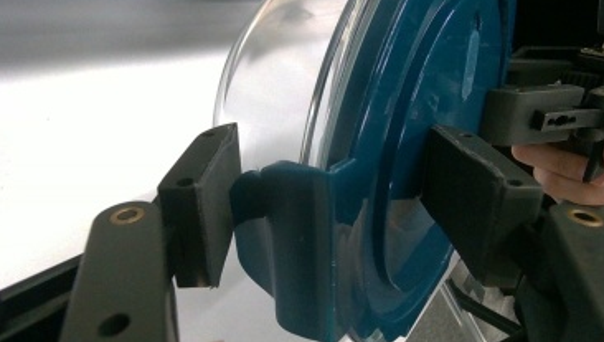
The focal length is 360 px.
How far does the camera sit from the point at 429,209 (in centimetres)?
11.3

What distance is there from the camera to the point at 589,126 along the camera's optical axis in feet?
0.48

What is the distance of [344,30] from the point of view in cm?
8.7

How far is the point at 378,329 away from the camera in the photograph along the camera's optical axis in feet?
0.41

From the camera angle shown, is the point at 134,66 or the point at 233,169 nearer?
the point at 233,169

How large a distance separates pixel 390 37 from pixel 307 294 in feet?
0.22

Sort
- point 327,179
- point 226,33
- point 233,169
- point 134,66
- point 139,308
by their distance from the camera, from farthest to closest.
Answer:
point 226,33 → point 134,66 → point 233,169 → point 327,179 → point 139,308

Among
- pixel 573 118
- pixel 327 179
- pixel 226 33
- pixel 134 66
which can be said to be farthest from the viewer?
pixel 226 33

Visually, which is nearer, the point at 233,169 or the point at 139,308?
the point at 139,308

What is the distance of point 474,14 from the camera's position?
0.397ft

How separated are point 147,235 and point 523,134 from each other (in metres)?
0.15

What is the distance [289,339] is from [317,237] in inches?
5.87

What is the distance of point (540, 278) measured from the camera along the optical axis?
69 mm

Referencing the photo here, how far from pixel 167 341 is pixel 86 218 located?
0.14 meters

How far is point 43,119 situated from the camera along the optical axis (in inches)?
6.73

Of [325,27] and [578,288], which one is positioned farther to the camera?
[325,27]

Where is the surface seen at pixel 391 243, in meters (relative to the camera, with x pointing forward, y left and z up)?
(0.116, -0.029, -0.023)

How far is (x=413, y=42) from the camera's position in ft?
0.30

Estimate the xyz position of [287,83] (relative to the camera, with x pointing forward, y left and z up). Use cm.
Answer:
(10.6, 0.4, 2.6)

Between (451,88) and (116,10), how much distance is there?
0.20 meters

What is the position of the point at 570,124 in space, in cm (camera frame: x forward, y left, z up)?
(14.5, -11.2, 1.9)

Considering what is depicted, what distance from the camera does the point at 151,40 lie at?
223mm

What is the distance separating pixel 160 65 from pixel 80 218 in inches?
4.10
